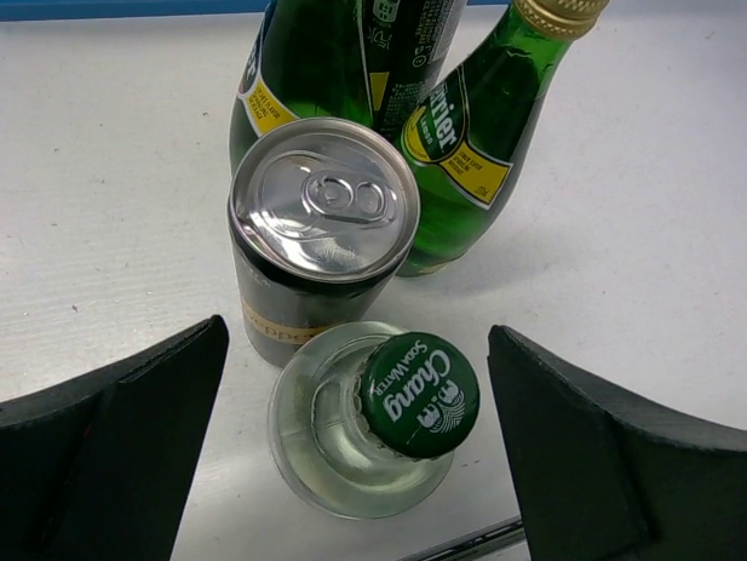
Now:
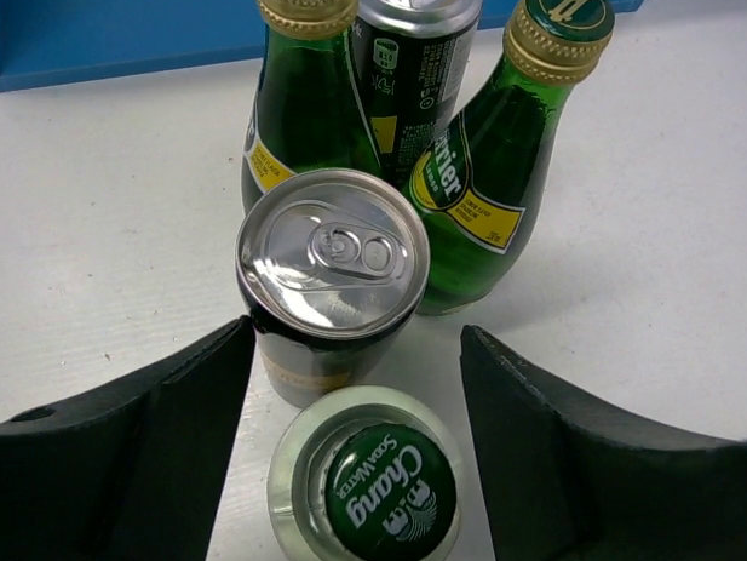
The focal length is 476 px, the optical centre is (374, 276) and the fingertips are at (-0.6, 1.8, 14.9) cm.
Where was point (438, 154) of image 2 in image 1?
[435, 107]
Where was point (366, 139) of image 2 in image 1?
[363, 90]
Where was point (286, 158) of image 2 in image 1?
[287, 100]
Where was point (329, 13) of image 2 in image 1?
out of view
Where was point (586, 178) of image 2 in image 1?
[550, 155]
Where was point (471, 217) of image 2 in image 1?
[463, 170]
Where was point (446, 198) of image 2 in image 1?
[440, 150]
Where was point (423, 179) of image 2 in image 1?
[416, 133]
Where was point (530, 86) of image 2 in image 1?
[533, 40]
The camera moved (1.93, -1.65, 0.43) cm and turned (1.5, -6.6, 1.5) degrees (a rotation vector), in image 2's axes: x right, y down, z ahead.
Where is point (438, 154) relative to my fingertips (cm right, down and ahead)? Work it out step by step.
Same point in image 1: (435, 107)
Lens distortion: small
Corrected for the turn = (435, 107) rotated by (-1.5, 6.6, -1.5) degrees = (487, 115)
Parallax in x = 487 - 438 = 49 px
Pixels from centre = 487 - 374 = 113 px
Depth = (focal length * move right - pixels from centre * move ahead) / parallax = (476 * 1.93 - 113 * 0.43) / 49 = (918.68 - 48.59) / 49 = 870.09 / 49 = 17.8 cm
Right of the camera = (x - centre x) * depth / focal length = (438 - 374) * 17.8 / 476 = 2.4 cm
Down from the camera = (y - centre y) * depth / focal length = (154 - 276) * 17.8 / 476 = -4.6 cm
From the fingertips = (right, down, depth) - fingertips = (2.4, -4.6, 17.8) - (-0.6, 1.8, 14.9) = (3.0, -6.4, 2.9) cm
Between the fingers? no
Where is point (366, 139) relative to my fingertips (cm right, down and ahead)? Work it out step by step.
Same point in image 1: (363, 90)
Lens distortion: small
Corrected for the turn = (363, 90) rotated by (-1.5, 6.6, -1.5) degrees = (413, 103)
Parallax in x = 413 - 366 = 47 px
Pixels from centre = 413 - 374 = 39 px
Depth = (focal length * move right - pixels from centre * move ahead) / parallax = (476 * 1.93 - 39 * 0.43) / 47 = (918.68 - 16.77) / 47 = 901.91 / 47 = 19.2 cm
Right of the camera = (x - centre x) * depth / focal length = (366 - 374) * 19.2 / 476 = -0.3 cm
Down from the camera = (y - centre y) * depth / focal length = (139 - 276) * 19.2 / 476 = -5.5 cm
From the fingertips = (right, down, depth) - fingertips = (-0.3, -5.5, 19.2) - (-0.6, 1.8, 14.9) = (0.3, -7.3, 4.3) cm
Between the fingers? no
